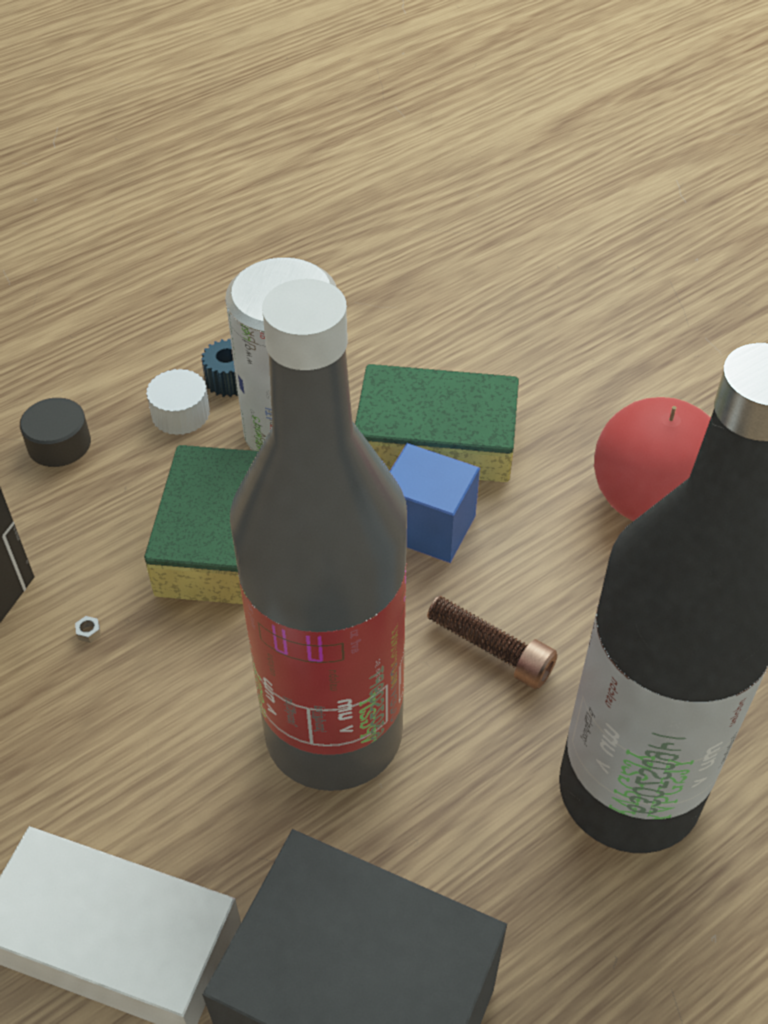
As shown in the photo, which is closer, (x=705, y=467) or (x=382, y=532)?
(x=705, y=467)

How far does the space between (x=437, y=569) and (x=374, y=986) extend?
0.291 meters

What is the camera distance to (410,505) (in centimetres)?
70.7

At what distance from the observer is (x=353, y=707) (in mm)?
575

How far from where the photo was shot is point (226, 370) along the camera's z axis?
0.807 meters

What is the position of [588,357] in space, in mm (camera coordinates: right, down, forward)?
(144, -109, 848)

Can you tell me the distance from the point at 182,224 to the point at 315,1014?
0.643 m

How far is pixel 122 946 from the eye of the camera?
0.554m

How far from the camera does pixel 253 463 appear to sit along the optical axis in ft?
1.635

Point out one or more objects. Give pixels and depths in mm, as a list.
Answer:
- cylinder [55, 432]: 769 mm
- gear [220, 368]: 808 mm

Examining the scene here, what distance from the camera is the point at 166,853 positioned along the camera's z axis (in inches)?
24.23

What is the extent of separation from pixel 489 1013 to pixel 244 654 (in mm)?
237

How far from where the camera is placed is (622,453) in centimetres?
70.8

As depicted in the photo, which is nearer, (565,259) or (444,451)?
(444,451)

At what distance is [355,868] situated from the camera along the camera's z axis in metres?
0.520

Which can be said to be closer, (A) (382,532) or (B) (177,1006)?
(A) (382,532)

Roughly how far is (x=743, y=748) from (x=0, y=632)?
1.393 feet

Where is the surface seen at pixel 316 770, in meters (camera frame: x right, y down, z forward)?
(-0.035, 0.133, 0.621)
